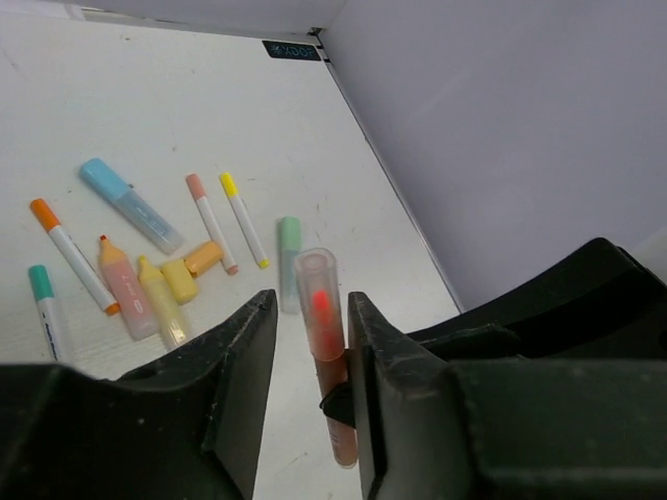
what depth is the point at x=101, y=135 at
No need to be exact.
426 mm from the camera.
Is it the case that the point at x=214, y=224 is closer to the camera than the point at x=270, y=49? (Y/N)
Y.
Find the distance between the point at x=538, y=236 and the camera. No need to be exact.
It's about 579 mm away.
